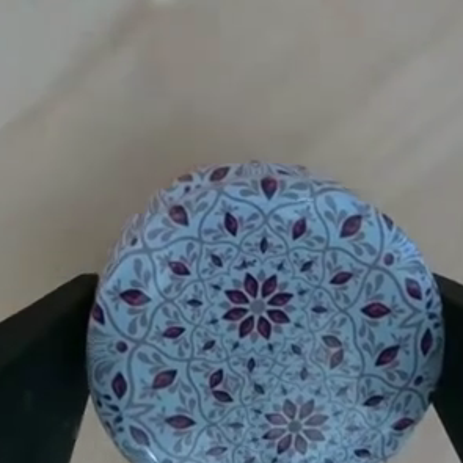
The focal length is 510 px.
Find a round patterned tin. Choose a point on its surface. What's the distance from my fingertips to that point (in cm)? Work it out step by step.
Where the fingertips would meet: pixel (246, 288), depth ≈ 11.0 cm
Round patterned tin: pixel (266, 335), depth ≈ 8.4 cm
Ahead = object depth - fingertip depth = 8.4 - 11.0 = -2.6 cm
Right of the fingertips ≈ 0.1 cm
Down from the fingertips ≈ 0.3 cm
Straight-line distance = √(ahead² + right² + down²) = √((-2.6)² + 0.1² + 0.3²) = 2.6 cm
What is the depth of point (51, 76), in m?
0.119
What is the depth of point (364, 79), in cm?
12.7
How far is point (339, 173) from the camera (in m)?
0.129
